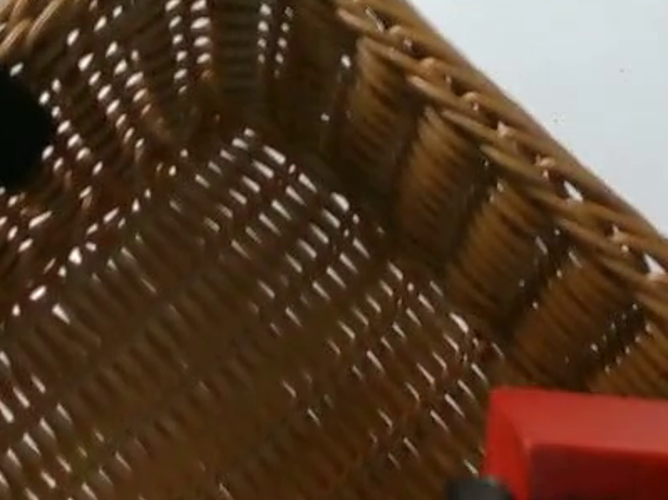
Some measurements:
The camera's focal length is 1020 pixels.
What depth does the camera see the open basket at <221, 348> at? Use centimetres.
36.1 centimeters
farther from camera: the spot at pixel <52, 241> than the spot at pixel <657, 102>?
no
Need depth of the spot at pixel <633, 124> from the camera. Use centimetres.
43.5 centimeters
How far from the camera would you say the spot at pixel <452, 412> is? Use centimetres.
34.8 centimeters
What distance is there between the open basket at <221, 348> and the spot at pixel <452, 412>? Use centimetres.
8.4 centimeters
